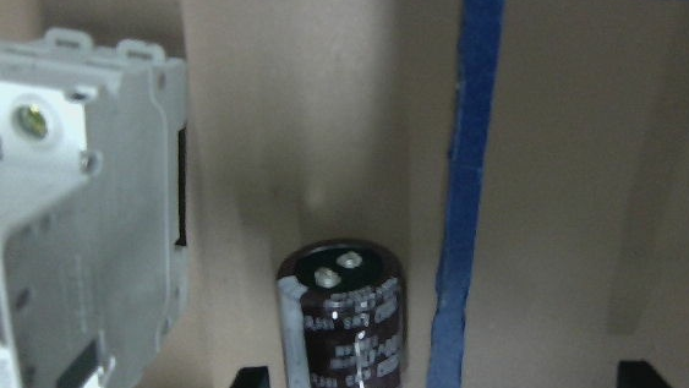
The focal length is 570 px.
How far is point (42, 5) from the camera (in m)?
0.14
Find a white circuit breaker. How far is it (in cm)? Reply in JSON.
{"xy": [75, 246], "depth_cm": 10.5}
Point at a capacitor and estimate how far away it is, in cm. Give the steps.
Pixel: (343, 362)
Edges: (284, 357), (405, 347)
Apparent size = √((405 − 284)² + (357 − 347)²) = 121 px
True size ≈ 3.0 cm
Depth = focal length × true size ÷ apparent size = 570 × 3.0 ÷ 121 = 14.1 cm
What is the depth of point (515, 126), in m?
0.14
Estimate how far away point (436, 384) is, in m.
0.17
